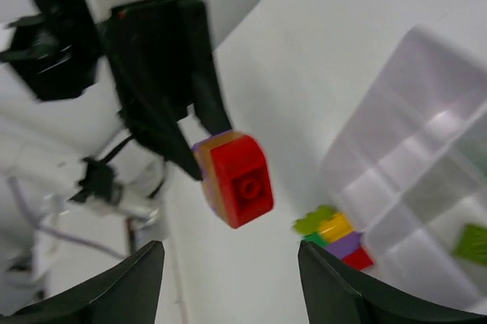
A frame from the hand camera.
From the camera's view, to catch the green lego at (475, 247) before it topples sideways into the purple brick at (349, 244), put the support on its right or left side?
left
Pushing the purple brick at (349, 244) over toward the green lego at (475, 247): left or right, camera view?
right
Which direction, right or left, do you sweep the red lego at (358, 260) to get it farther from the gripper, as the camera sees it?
right
